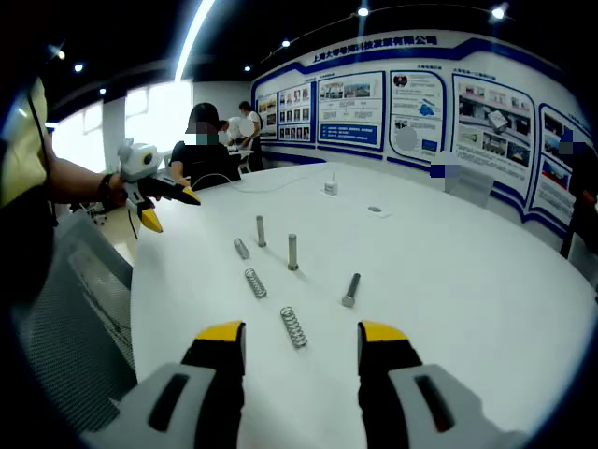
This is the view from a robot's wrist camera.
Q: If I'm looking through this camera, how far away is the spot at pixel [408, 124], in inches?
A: 67.6in.
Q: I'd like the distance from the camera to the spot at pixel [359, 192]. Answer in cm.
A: 67.7cm.
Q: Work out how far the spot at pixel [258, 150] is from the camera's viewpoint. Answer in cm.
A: 259.5cm.
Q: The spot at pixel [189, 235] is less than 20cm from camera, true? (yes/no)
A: No.
